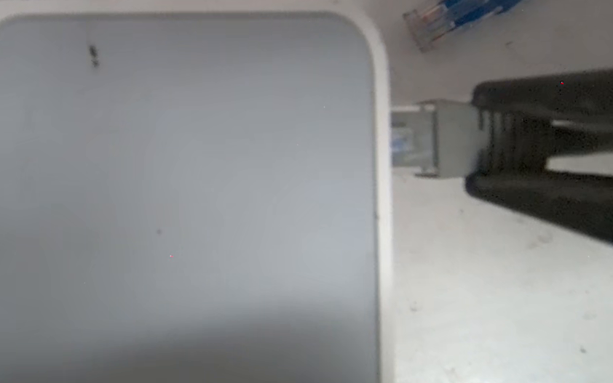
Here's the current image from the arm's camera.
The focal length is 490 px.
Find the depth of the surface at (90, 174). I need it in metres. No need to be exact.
Roughly 0.07m.
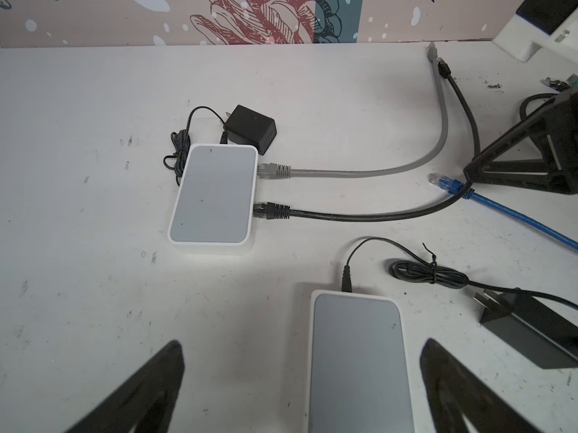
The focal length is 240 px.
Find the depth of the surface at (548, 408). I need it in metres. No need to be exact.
Roughly 0.17m.
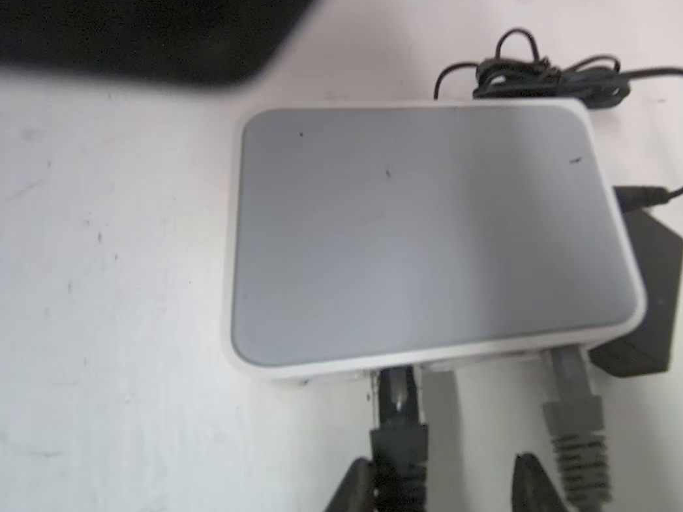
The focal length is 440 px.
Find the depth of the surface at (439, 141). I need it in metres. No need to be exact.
Roughly 0.12m.
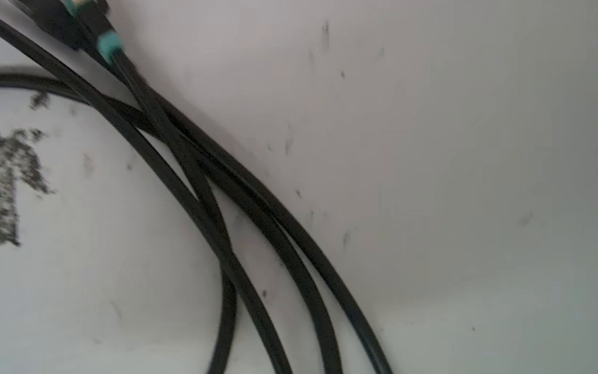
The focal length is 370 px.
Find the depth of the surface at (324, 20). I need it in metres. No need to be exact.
Roughly 0.17m.
